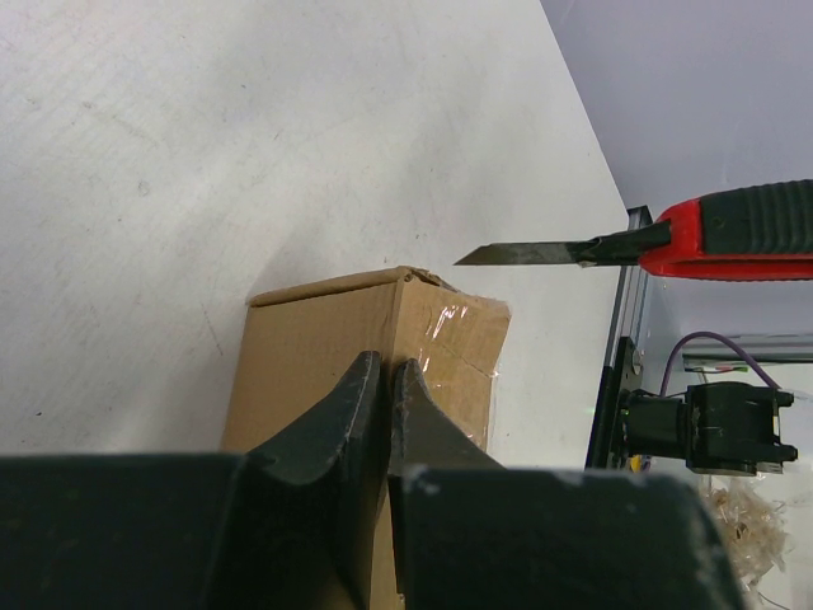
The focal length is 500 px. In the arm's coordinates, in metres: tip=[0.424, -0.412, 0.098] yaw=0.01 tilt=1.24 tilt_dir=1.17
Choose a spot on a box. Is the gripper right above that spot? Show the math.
Box: at (306, 333)
Going straight down, the gripper lands at: (309, 370)
Error right in the picture ≈ -0.001 m
Error up in the picture ≈ 0.013 m
Picture right, in the arm's axes = (cos(yaw), sin(yaw)) = (cos(0.01), sin(0.01)) = (1.000, 0.010)
Picture up, in the arm's axes = (-sin(yaw), cos(yaw)) = (-0.010, 1.000)
Move = error right × picture right + error up × picture up = -0.001 × (1.000, 0.010) + 0.013 × (-0.010, 1.000) = (-0.001, 0.013) m
Target = tip + move = (0.424, -0.412) + (-0.001, 0.013) = (0.423, -0.399) m
Length of the move = √((-0.001)² + 0.013²) = 0.013 m
Lined up (within 0.02 m)? 0.013 < 0.02, so yes
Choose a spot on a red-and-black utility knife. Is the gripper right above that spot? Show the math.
Red-and-black utility knife: at (743, 234)
Going straight down, the gripper lands at: (309, 370)
Error right in the picture ≈ 0.017 m
Error up in the picture ≈ 0.028 m
Picture right, in the arm's axes = (cos(yaw), sin(yaw)) = (cos(0.01), sin(0.01)) = (1.000, 0.010)
Picture up, in the arm's axes = (-sin(yaw), cos(yaw)) = (-0.010, 1.000)
Move = error right × picture right + error up × picture up = 0.017 × (1.000, 0.010) + 0.028 × (-0.010, 1.000) = (0.017, 0.028) m
Target = tip + move = (0.424, -0.412) + (0.017, 0.028) = (0.441, -0.384) m
Length of the move = √(0.017² + 0.028²) = 0.033 m
Lined up (within 0.02 m)? 0.033 ≥ 0.02, so no
